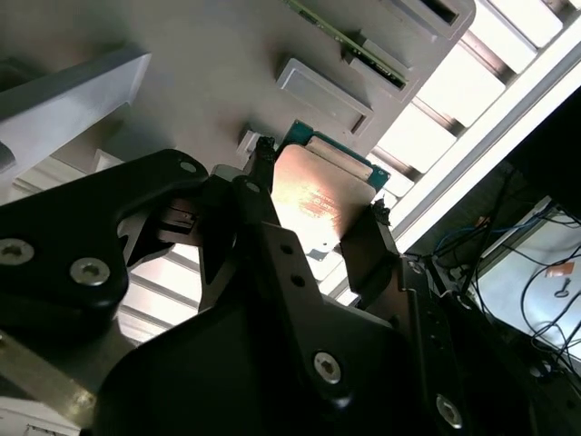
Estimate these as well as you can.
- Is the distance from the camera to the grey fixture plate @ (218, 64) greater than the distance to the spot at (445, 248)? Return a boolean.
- False
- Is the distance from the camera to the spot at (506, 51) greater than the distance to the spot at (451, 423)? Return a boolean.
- True
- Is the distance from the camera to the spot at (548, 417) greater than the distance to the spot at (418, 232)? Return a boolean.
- False
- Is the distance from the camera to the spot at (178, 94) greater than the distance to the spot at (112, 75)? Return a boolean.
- True
